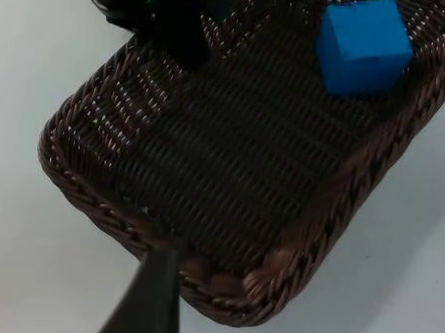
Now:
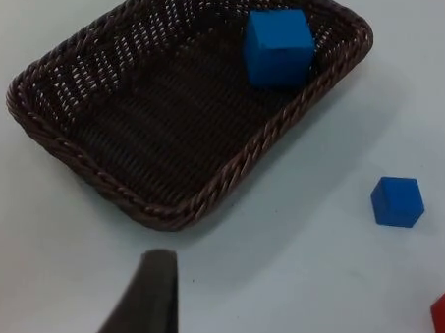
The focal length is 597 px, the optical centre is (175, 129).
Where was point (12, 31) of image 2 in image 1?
[39, 34]
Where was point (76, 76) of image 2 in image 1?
[117, 105]
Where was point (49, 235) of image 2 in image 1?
[101, 304]
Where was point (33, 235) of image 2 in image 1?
[83, 304]
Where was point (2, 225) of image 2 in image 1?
[47, 293]
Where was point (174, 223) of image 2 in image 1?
[250, 318]
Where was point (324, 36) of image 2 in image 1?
[419, 26]
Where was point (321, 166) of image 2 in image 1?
[419, 196]
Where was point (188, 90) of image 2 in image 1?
[250, 105]
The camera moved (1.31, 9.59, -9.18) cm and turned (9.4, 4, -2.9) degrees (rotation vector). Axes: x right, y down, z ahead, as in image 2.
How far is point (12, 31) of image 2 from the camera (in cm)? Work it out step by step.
In image 1: (39, 34)
Lens distortion: small
Without the rotation = (39, 34) rotated by (-9.4, -4, 2.9) degrees = (-1, 124)
Disparity in y = 124 − 31 = 93 px
Pixels from centre = 124 − 129 = -5 px
Depth = (focal length × move down − pixels from centre × move ahead) / disparity = (597 × 9.59 − (-5) × (-9.18)) / 93 = (5725.23 − 45.9) / 93 = 5679.33 / 93 = 61.1 cm
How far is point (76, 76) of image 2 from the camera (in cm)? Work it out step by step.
In image 1: (117, 105)
Lens distortion: small
Without the rotation = (117, 105) rotated by (-9.4, -4, 2.9) degrees = (73, 200)
Disparity in y = 200 − 76 = 124 px
Pixels from centre = 200 − 129 = 71 px
Depth = (focal length × move down − pixels from centre × move ahead) / disparity = (597 × 9.59 − 71 × (-9.18)) / 124 = (5725.23 − (-651.78)) / 124 = 6377.01 / 124 = 51.4 cm
